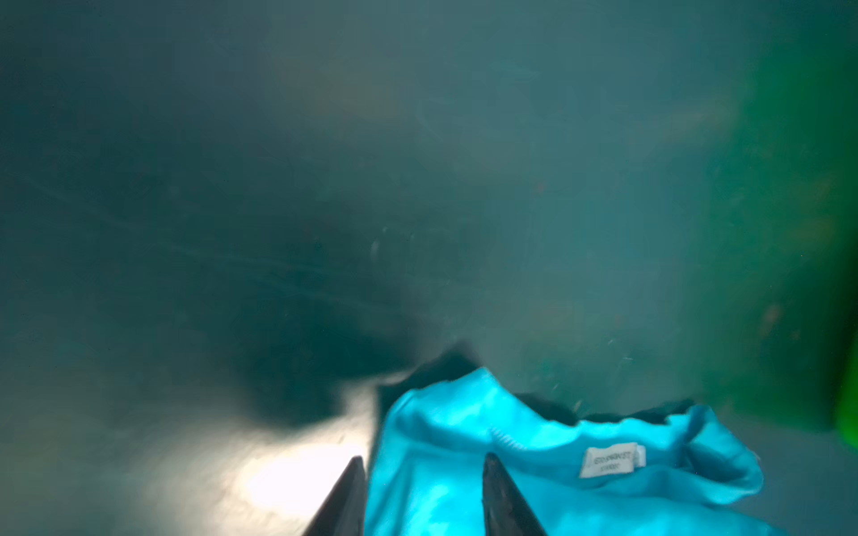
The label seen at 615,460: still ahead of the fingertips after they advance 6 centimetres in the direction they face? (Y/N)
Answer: N
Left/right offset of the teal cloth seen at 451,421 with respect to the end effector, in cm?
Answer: 1.1 centimetres to the right
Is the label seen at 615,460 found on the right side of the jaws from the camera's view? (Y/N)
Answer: Y
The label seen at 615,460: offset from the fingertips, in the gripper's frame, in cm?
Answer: 10.0 centimetres to the right, 6.1 centimetres down, 3.6 centimetres forward
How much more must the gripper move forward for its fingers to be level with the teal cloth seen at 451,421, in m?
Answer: 0.019 metres
